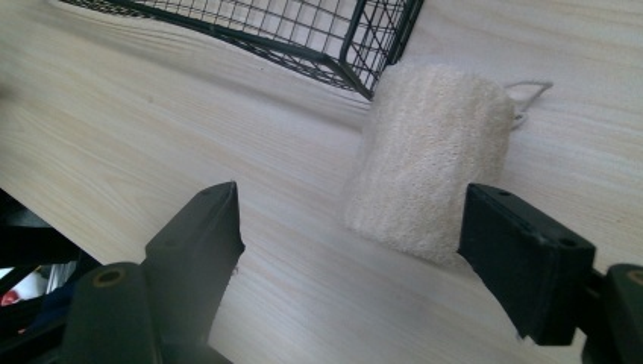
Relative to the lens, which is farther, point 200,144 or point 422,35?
point 200,144

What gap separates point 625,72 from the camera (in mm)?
151

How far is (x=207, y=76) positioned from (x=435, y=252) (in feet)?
0.664

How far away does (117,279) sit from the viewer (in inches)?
2.46

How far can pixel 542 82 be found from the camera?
0.163 meters

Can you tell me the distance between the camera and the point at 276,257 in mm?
221

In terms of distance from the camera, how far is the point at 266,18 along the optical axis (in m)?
0.224

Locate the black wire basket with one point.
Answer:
(304, 35)

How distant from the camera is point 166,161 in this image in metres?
0.259

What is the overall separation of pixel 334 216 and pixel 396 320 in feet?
0.232

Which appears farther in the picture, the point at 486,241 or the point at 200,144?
the point at 200,144

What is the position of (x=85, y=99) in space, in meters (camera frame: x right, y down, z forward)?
(-0.214, -0.076, 0.298)

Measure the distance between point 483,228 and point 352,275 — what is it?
0.123 metres

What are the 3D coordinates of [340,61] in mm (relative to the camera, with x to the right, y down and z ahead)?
(8, -46, 125)

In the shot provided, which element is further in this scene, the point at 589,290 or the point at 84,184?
the point at 84,184

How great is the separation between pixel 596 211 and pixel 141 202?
0.986 feet

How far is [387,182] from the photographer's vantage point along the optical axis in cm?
13.7

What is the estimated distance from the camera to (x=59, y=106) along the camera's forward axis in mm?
312
